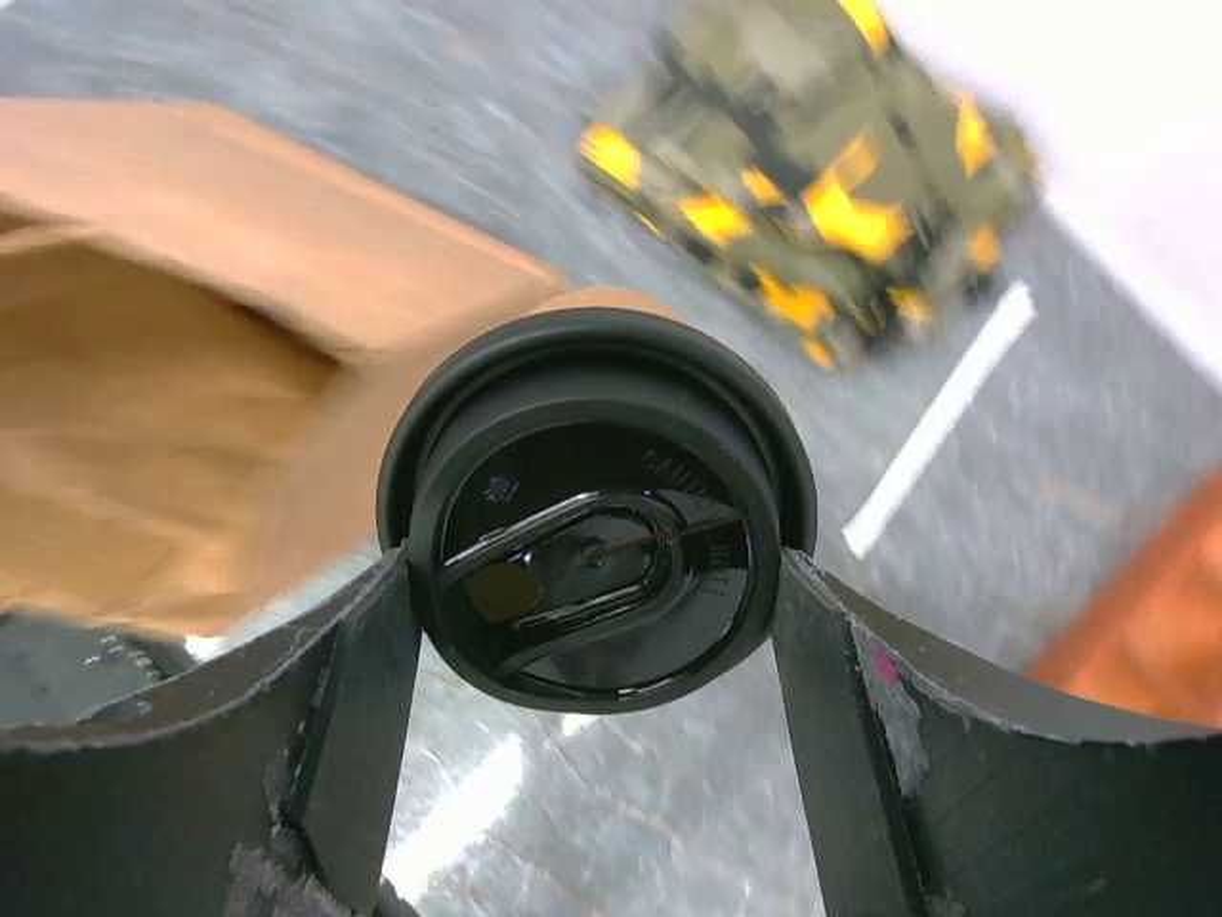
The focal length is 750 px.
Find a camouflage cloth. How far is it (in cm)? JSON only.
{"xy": [846, 191], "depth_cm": 54.4}
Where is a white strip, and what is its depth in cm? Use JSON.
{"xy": [1012, 316], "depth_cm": 58.2}
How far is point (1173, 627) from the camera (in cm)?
55.3
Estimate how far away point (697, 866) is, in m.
0.511
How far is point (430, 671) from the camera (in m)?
0.518
